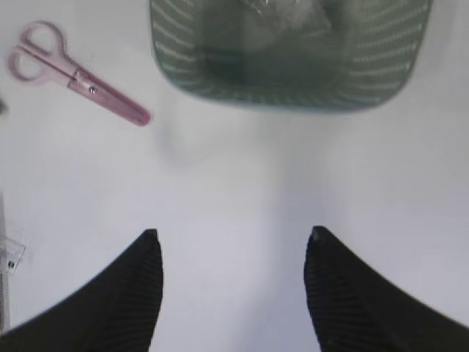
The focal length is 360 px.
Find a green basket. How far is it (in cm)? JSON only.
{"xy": [217, 51], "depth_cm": 28.1}
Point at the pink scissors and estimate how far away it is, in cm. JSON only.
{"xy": [59, 69], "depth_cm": 29.4}
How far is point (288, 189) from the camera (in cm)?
30.0
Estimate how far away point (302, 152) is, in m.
0.296
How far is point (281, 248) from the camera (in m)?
0.306
